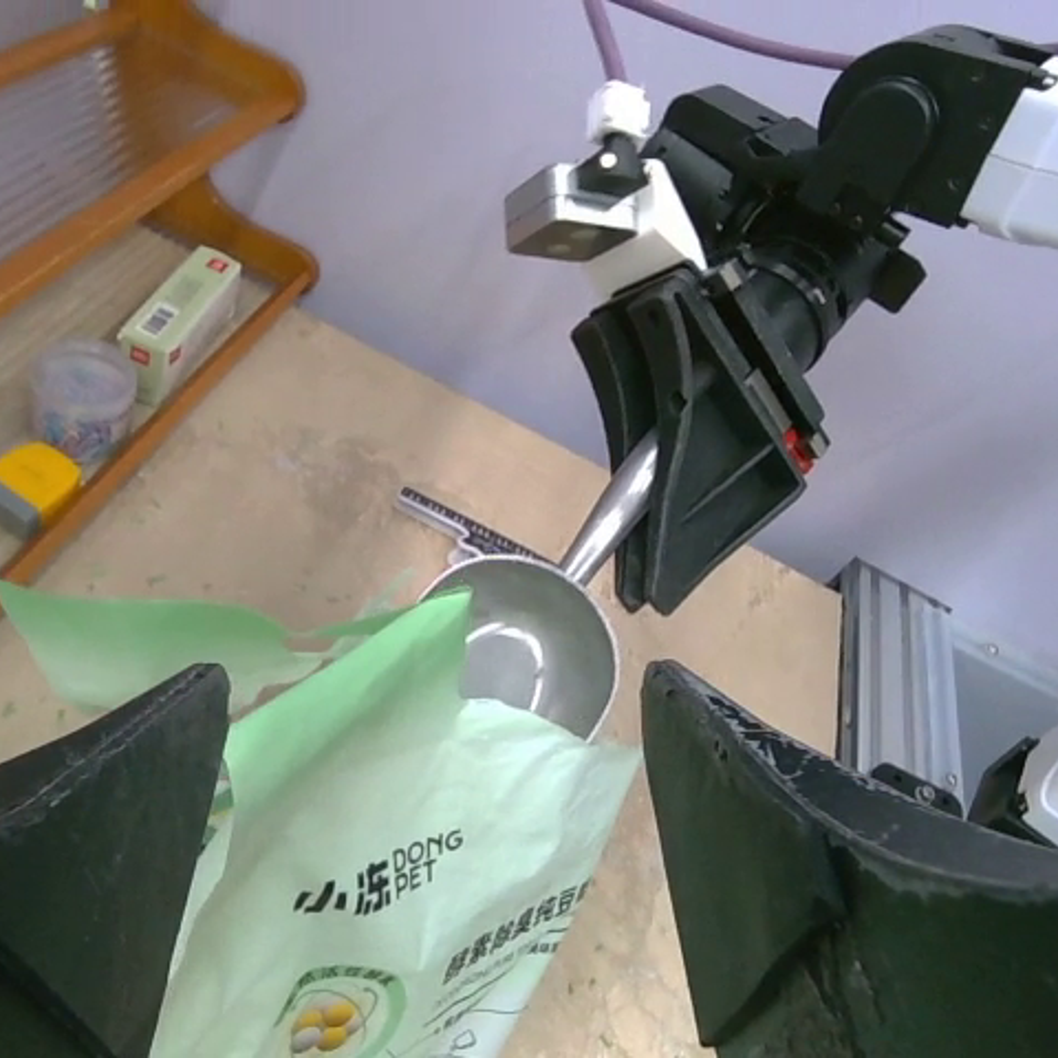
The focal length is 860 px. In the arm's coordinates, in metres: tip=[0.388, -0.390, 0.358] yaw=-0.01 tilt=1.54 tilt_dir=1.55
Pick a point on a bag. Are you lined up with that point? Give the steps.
Bag: at (393, 871)
Going straight down, the gripper lands at: (318, 880)
Gap right in the picture ≈ 0.022 m
Gap up in the picture ≈ 0.008 m
Picture right, in the arm's axes = (cos(yaw), sin(yaw)) = (cos(-0.01), sin(-0.01)) = (1.000, -0.010)
Picture up, in the arm's axes = (-sin(yaw), cos(yaw)) = (0.010, 1.000)
Move = gap right * picture right + gap up * picture up = 0.022 * (1.000, -0.010) + 0.008 * (0.010, 1.000) = (0.022, 0.008) m
Target = tip + move = (0.388, -0.390) + (0.022, 0.008) = (0.410, -0.382) m
Length of the move = sqrt(0.022^2 + 0.008^2) = 0.023 m
Lined up (within 0.02 m)? 0.023 >= 0.02, so no
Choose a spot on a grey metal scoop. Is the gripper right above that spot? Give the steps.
Grey metal scoop: at (541, 649)
Going straight down, the gripper lands at: (318, 880)
Gap right in the picture ≈ 0.085 m
Gap up in the picture ≈ 0.113 m
Picture right, in the arm's axes = (cos(yaw), sin(yaw)) = (cos(-0.01), sin(-0.01)) = (1.000, -0.010)
Picture up, in the arm's axes = (-sin(yaw), cos(yaw)) = (0.010, 1.000)
Move = gap right * picture right + gap up * picture up = 0.085 * (1.000, -0.010) + 0.113 * (0.010, 1.000) = (0.086, 0.112) m
Target = tip + move = (0.388, -0.390) + (0.086, 0.112) = (0.474, -0.278) m
Length of the move = sqrt(0.086^2 + 0.112^2) = 0.141 m
Lined up (within 0.02 m)? 0.141 >= 0.02, so no
